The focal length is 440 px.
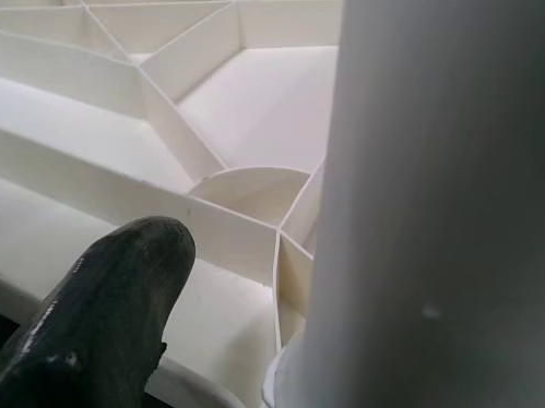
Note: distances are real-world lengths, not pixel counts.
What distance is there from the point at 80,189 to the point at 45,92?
0.110 metres

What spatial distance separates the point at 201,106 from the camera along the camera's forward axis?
0.764 ft

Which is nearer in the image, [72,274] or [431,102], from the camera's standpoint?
[431,102]

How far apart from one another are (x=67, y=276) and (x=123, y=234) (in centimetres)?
1.2

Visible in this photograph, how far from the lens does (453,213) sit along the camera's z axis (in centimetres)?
5.3

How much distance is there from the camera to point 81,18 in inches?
10.72

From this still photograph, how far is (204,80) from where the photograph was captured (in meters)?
0.257

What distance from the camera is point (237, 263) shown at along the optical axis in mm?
136

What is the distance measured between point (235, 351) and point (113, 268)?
61mm

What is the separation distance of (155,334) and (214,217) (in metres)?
0.059

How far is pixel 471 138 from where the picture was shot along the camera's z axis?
1.82 inches

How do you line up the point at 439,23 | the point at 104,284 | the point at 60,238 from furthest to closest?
the point at 60,238 → the point at 104,284 → the point at 439,23

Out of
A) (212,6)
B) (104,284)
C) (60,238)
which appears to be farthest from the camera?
(212,6)

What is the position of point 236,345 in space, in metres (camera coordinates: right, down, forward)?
(-0.010, 0.038, 0.122)

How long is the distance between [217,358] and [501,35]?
103 millimetres

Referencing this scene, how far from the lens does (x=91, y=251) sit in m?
0.073

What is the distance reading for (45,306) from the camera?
0.063 m

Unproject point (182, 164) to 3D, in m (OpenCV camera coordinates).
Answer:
(-0.037, -0.017, 0.185)

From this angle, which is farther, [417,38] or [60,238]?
[60,238]

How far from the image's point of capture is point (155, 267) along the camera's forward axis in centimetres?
7.7

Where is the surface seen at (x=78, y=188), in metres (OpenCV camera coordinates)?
(-0.067, -0.006, 0.154)
